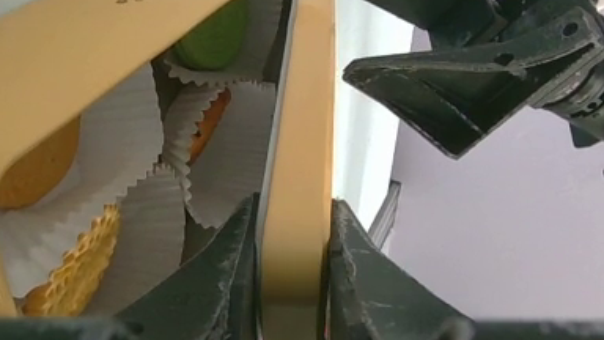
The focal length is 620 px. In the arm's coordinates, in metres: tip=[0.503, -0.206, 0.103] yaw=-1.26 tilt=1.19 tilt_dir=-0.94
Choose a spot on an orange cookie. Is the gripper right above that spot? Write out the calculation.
Orange cookie: at (38, 170)
Spot straight below the gripper: (13, 126)
Offset right in the picture ~ 0.003 m
Offset up in the picture ~ -0.018 m
Picture right, in the arm's axes = (cos(yaw), sin(yaw)) = (cos(-1.26), sin(-1.26)) = (0.306, -0.952)
Picture up, in the arm's axes = (-sin(yaw), cos(yaw)) = (0.952, 0.306)
Move = offset right * picture right + offset up * picture up = 0.003 * (0.306, -0.952) + (-0.018) * (0.952, 0.306) = (-0.016, -0.008) m
New position = tip + move = (0.503, -0.206) + (-0.016, -0.008) = (0.487, -0.214) m
Length of the move = sqrt((-0.016)**2 + (-0.008)**2) = 0.018 m
Lined up (within 0.02 m)? 0.018 < 0.02, so yes
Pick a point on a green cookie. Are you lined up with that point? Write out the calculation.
Green cookie: at (209, 48)
Spot straight below the gripper: (13, 126)
Offset right in the picture ~ 0.101 m
Offset up in the picture ~ -0.020 m, ignoring height (the point only appears above the landing spot because of the viewpoint)
Picture right, in the arm's axes = (cos(yaw), sin(yaw)) = (cos(-1.26), sin(-1.26)) = (0.306, -0.952)
Picture up, in the arm's axes = (-sin(yaw), cos(yaw)) = (0.952, 0.306)
Move = offset right * picture right + offset up * picture up = 0.101 * (0.306, -0.952) + (-0.020) * (0.952, 0.306) = (0.012, -0.102) m
New position = tip + move = (0.503, -0.206) + (0.012, -0.102) = (0.515, -0.308) m
Length of the move = sqrt(0.012**2 + (-0.102)**2) = 0.103 m
Lined up (within 0.02 m)? 0.103 >= 0.02, so no
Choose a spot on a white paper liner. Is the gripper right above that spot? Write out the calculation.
White paper liner: at (227, 173)
Spot straight below the gripper: (13, 126)
Offset right in the picture ~ 0.082 m
Offset up in the picture ~ -0.071 m
Picture right, in the arm's axes = (cos(yaw), sin(yaw)) = (cos(-1.26), sin(-1.26)) = (0.306, -0.952)
Picture up, in the arm's axes = (-sin(yaw), cos(yaw)) = (0.952, 0.306)
Move = offset right * picture right + offset up * picture up = 0.082 * (0.306, -0.952) + (-0.071) * (0.952, 0.306) = (-0.042, -0.100) m
New position = tip + move = (0.503, -0.206) + (-0.042, -0.100) = (0.461, -0.306) m
Length of the move = sqrt((-0.042)**2 + (-0.100)**2) = 0.108 m
Lined up (within 0.02 m)? 0.108 >= 0.02, so no
